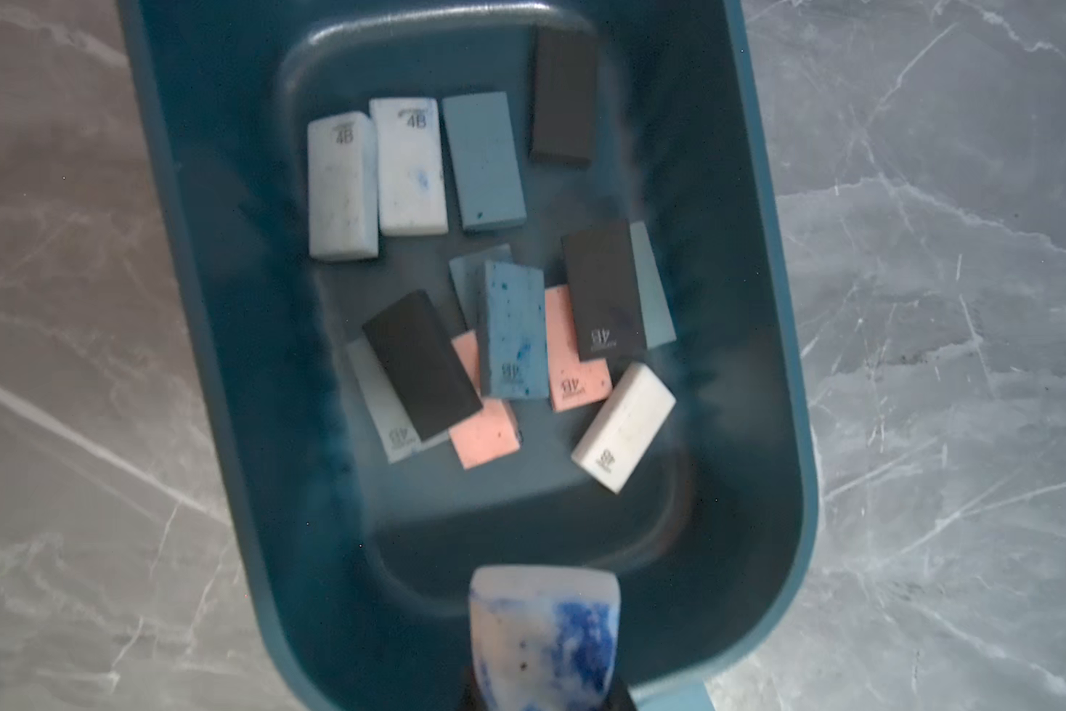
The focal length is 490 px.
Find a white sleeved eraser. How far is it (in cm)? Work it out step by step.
Location: (342, 150)
Edges: (308, 187), (378, 186)
Size in pixels = √((378 - 308)² + (187 - 186)²) = 70 px
Actual size ≈ 2.5 cm
Distance from the camera = focal length · actual size / size in pixels = 490 · 2.5 / 70 = 17.5 cm
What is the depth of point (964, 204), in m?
0.231
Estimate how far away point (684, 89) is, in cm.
16.4
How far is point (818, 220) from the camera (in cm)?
22.0
